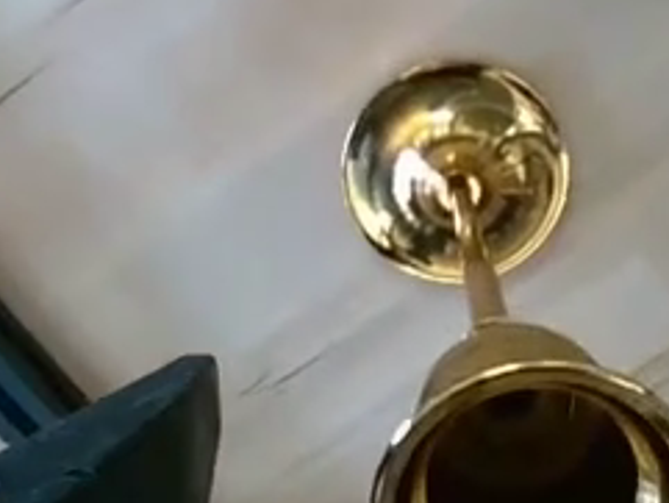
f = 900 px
Camera distance of the surface at <195, 34>? About 27.2 cm.
Tell me the distance from the viewpoint to the surface at <15, 56>. About 28.0 cm.
How far does the surface at <376, 370> lie from the point of view of this shot? About 29.4 cm.
